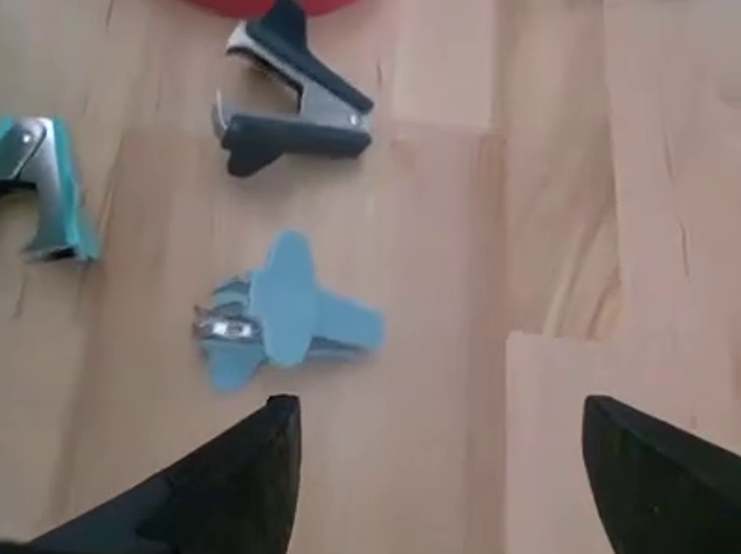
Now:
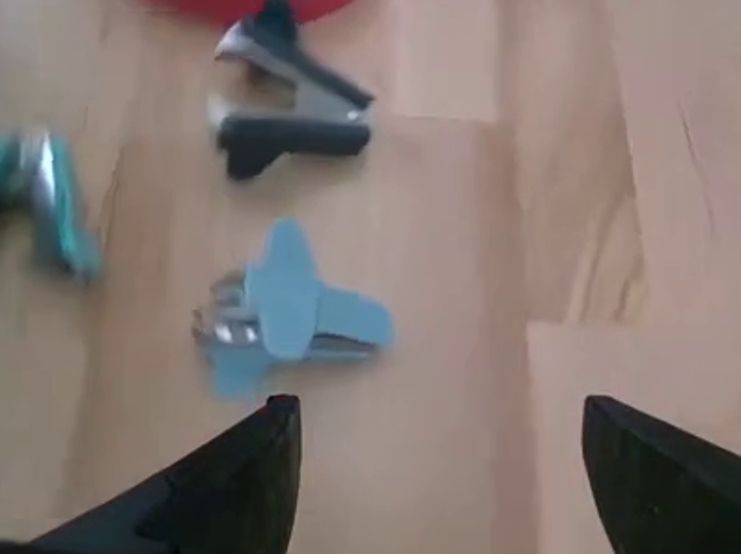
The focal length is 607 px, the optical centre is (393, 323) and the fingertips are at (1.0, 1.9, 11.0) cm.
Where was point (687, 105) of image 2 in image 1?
[671, 123]
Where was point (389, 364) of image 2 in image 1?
[375, 367]
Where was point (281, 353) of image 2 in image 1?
[281, 359]
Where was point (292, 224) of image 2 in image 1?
[296, 234]
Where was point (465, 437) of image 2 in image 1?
[443, 439]
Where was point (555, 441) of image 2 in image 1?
[526, 445]
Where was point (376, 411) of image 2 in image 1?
[360, 410]
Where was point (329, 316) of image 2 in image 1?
[327, 323]
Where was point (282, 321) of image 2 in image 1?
[284, 328]
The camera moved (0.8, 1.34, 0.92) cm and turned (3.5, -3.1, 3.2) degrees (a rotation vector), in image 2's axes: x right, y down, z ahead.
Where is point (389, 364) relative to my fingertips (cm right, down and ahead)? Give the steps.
In image 1: (375, 367)
Lens distortion: small
Corrected for the turn = (375, 367) rotated by (-3.5, 3.1, -3.2) degrees = (411, 404)
Disparity in y = 404 - 364 = 40 px
Pixels from centre = 404 - 323 = 81 px
Depth = (focal length × move down - pixels from centre × move ahead) / disparity = (607 × 1.34 - 81 × 0.92) / 40 = (813.38 - 74.52) / 40 = 738.86 / 40 = 18.5 cm
Right of the camera = (x - centre x) × depth / focal length = (389 - 393) × 18.5 / 607 = -0.1 cm
Down from the camera = (y - centre y) × depth / focal length = (364 - 323) × 18.5 / 607 = 1.2 cm
From the fingertips = (right, down, depth) - fingertips = (-0.1, 1.2, 18.5) - (1.0, 1.9, 11.0) = (-1.1, -0.7, 7.5) cm
Between the fingers? no
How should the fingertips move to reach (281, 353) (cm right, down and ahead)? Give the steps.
In image 1: (281, 359)
Lens distortion: small
Corrected for the turn = (281, 359) rotated by (-3.5, 3.1, -3.2) degrees = (317, 401)
Disparity in y = 401 - 353 = 48 px
Pixels from centre = 401 - 323 = 78 px
Depth = (focal length × move down - pixels from centre × move ahead) / disparity = (607 × 1.34 - 78 × 0.92) / 48 = (813.38 - 71.76) / 48 = 741.62 / 48 = 15.5 cm
Right of the camera = (x - centre x) × depth / focal length = (281 - 393) × 15.5 / 607 = -2.9 cm
Down from the camera = (y - centre y) × depth / focal length = (353 - 323) × 15.5 / 607 = 0.8 cm
From the fingertips = (right, down, depth) - fingertips = (-2.9, 0.8, 15.5) - (1.0, 1.9, 11.0) = (-3.9, -1.1, 4.5) cm
Between the fingers? no
